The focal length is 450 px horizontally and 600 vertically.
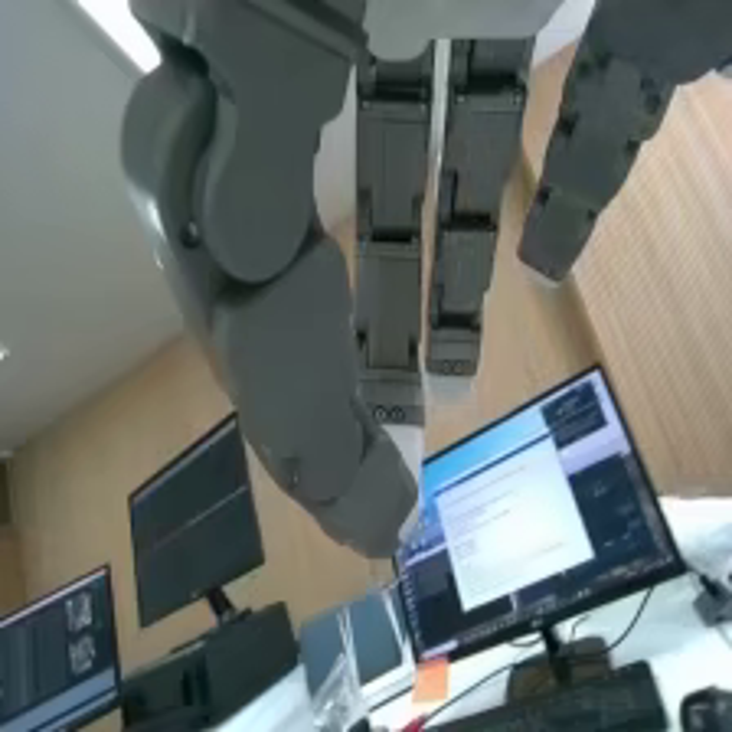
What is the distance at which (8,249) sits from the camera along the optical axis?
2.279 meters

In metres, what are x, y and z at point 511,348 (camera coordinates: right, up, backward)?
(0.820, 0.074, -2.613)

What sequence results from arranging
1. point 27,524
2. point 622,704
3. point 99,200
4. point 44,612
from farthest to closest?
point 27,524
point 99,200
point 44,612
point 622,704

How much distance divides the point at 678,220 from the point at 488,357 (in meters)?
1.078

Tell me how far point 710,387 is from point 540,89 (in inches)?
60.63

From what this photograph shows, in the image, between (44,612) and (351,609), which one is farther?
(351,609)

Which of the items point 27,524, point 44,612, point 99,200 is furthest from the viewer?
point 27,524

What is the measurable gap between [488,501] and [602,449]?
0.237 m

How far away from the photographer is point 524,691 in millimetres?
842

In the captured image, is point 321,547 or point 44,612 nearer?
point 44,612

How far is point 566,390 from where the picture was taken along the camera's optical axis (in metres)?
0.917

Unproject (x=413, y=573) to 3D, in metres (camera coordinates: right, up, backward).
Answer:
(0.094, -0.348, -0.988)

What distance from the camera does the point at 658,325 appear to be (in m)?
2.197

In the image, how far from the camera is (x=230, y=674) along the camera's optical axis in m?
1.028

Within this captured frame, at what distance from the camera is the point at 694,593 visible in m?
0.912

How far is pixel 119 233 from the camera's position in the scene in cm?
245.4

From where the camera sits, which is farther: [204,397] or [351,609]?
[204,397]

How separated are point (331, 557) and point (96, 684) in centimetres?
160.2

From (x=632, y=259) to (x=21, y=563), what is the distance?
4.597 meters

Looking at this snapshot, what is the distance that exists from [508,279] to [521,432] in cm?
187.0

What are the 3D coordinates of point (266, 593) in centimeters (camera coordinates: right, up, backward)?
(-67.5, -111.2, -288.2)

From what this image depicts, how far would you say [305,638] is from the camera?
2.459 meters

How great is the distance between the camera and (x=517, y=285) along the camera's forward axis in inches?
104.42
